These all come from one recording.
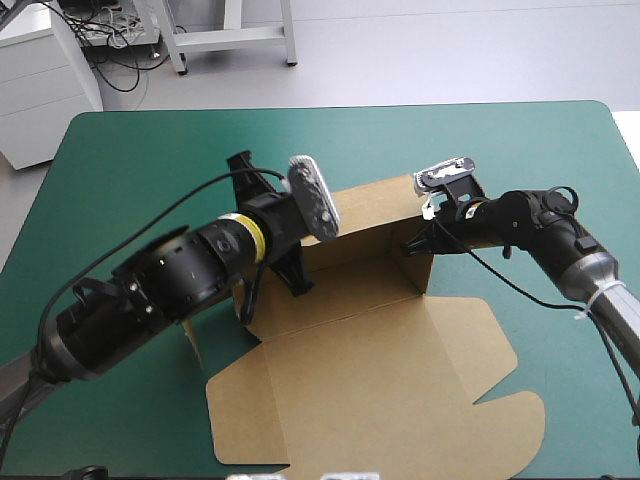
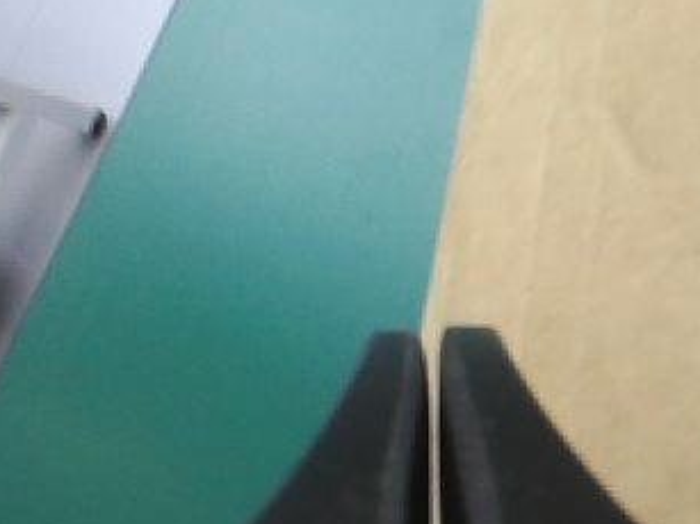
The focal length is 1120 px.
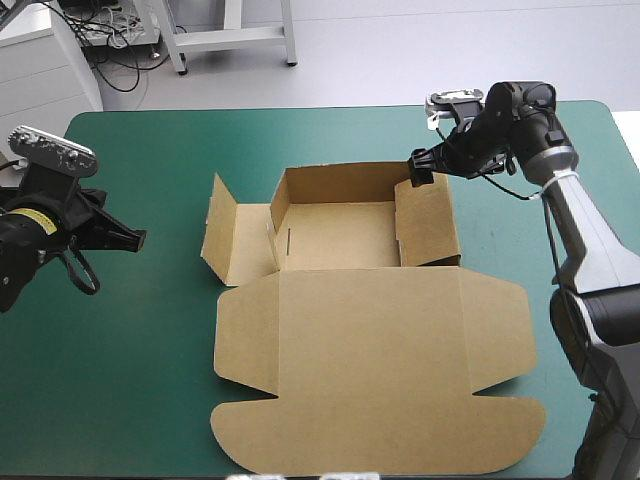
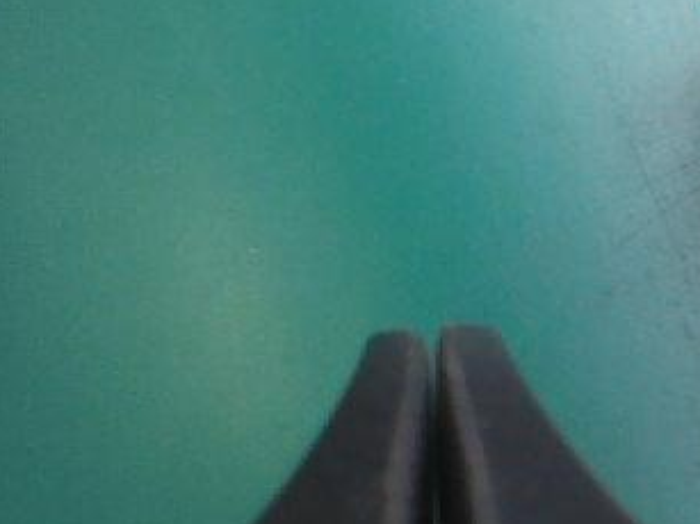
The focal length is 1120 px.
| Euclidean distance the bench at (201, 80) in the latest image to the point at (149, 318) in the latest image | 122 mm |
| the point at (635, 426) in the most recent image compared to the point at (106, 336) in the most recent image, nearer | the point at (635, 426) in the most recent image |
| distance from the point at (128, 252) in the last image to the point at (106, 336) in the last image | 40 mm |
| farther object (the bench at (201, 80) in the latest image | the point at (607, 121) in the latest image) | the bench at (201, 80) in the latest image |
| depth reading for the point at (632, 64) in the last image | 469 mm |
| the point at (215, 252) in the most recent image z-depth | 512 mm |
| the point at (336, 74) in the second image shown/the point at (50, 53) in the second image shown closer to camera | the point at (336, 74) in the second image shown |
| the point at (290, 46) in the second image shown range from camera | 592 mm |
